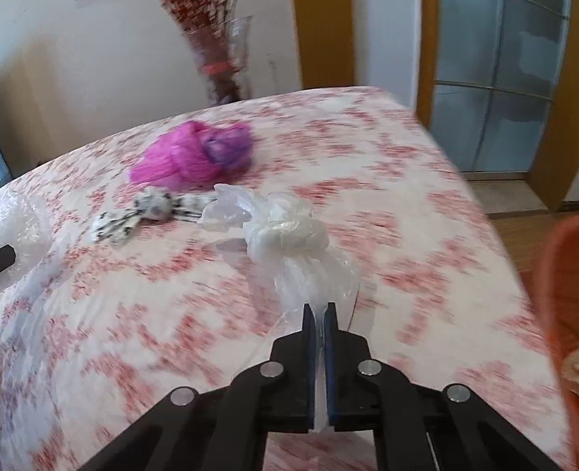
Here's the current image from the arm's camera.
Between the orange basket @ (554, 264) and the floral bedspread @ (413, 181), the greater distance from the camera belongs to the floral bedspread.
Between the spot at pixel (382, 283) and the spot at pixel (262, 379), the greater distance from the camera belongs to the spot at pixel (382, 283).
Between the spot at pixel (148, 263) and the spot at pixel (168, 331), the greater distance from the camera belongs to the spot at pixel (148, 263).
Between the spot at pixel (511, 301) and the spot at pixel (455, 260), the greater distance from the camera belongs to the spot at pixel (455, 260).
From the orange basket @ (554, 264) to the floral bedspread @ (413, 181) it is 0.143 m.
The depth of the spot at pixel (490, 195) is 1.248 m.
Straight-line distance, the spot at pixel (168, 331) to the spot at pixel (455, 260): 0.190 m.
